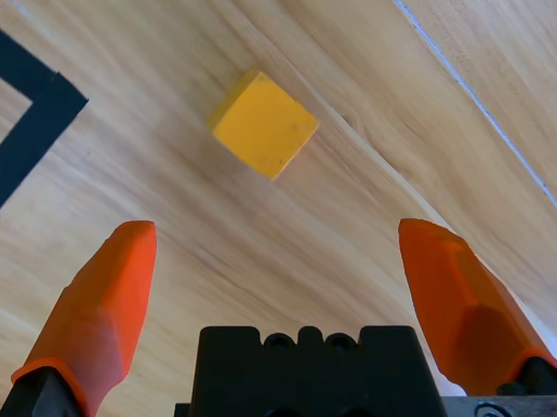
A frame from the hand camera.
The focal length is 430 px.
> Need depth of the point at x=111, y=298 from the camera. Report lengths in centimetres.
Roughly 10.2 centimeters
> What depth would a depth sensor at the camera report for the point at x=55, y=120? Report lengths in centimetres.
Roughly 21.7 centimeters
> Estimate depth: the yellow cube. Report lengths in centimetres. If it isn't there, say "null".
Roughly 20.5 centimeters
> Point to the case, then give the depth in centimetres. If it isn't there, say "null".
null
